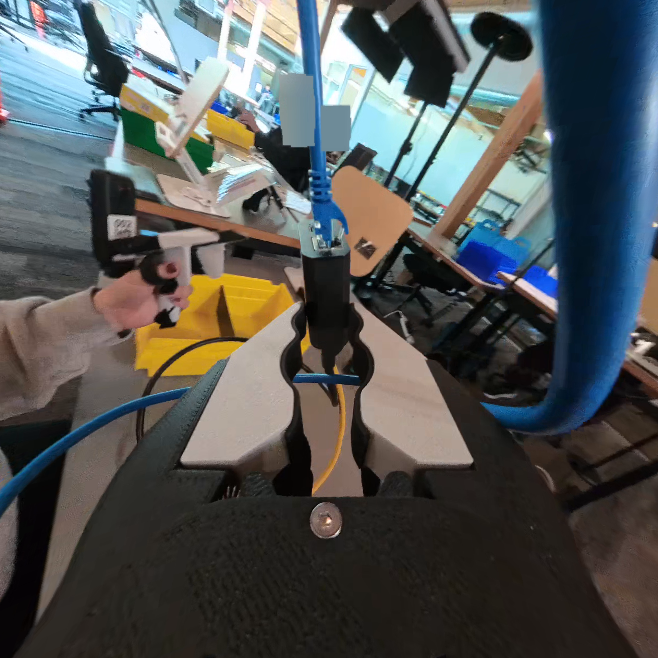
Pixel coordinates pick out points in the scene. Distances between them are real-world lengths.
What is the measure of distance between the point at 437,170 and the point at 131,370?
16.856ft

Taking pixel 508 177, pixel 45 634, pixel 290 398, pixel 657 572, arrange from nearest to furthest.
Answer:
pixel 45 634 < pixel 290 398 < pixel 657 572 < pixel 508 177

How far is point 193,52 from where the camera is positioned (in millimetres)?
4398

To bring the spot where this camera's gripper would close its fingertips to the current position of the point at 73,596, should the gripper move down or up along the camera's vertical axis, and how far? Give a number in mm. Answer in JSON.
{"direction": "down", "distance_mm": 57}

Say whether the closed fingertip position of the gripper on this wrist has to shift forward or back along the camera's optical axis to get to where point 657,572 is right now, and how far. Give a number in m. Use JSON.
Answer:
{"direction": "forward", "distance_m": 1.427}

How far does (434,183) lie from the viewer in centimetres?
444.8

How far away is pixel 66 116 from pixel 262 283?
4.203 meters

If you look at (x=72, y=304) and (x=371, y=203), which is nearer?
(x=72, y=304)

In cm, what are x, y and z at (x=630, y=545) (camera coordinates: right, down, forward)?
(180.2, 129.2, 164.8)

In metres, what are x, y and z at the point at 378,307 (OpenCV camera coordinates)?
(0.477, -0.202, 2.643)

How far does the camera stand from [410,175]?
4730mm

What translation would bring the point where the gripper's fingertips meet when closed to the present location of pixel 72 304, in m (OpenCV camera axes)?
(-0.311, -0.017, 0.182)

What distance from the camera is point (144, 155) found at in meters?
0.919

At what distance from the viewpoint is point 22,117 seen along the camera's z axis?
2536 mm

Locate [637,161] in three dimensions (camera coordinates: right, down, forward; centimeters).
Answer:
(5.0, -2.7, 4.4)

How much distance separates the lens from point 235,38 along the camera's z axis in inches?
184.04

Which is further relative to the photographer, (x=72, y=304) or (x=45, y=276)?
(x=45, y=276)

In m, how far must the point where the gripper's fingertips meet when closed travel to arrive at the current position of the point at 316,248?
0.042

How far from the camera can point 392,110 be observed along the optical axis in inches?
194.28

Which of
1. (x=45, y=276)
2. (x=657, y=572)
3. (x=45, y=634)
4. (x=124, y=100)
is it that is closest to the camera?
(x=45, y=634)

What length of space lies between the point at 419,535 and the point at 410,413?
3.1 centimetres

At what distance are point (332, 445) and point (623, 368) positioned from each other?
1.535 meters

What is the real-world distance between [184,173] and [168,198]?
11.96 inches

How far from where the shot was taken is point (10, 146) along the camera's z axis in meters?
2.091

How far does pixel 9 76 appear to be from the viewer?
3.183 metres

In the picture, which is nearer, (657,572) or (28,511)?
(28,511)

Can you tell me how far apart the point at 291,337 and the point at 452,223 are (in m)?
3.237
